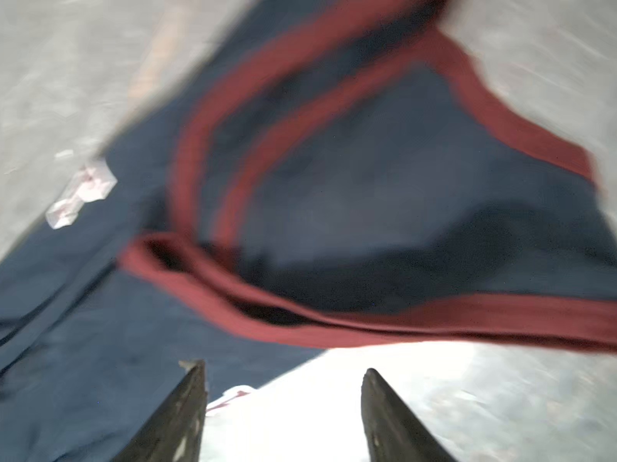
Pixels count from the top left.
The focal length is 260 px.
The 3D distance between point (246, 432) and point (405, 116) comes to 251 mm.
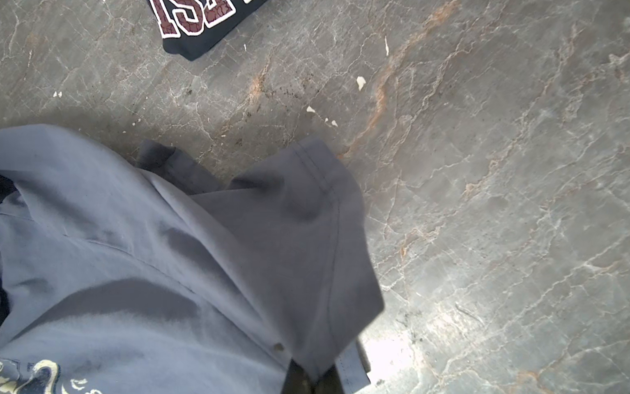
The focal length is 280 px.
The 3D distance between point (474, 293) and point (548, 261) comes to 56 mm.
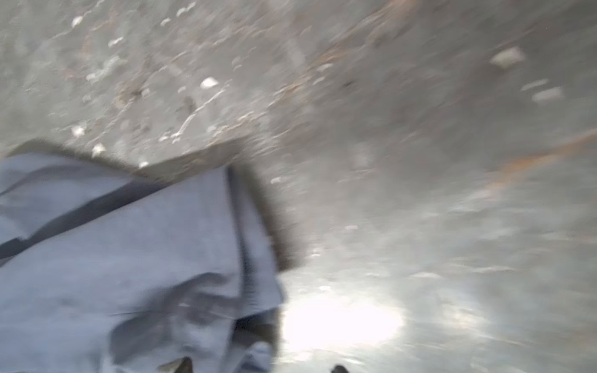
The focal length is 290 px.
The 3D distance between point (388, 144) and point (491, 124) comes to 47 mm.
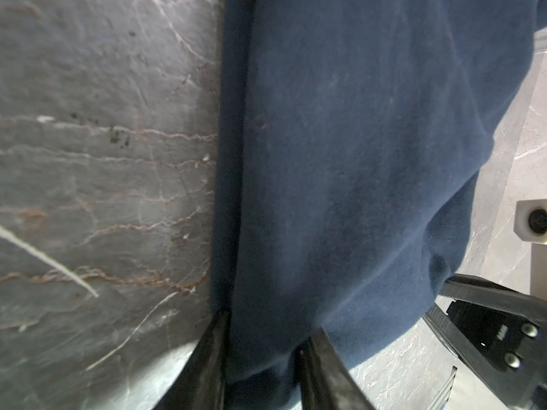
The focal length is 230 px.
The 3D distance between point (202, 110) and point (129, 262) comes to 55 mm.
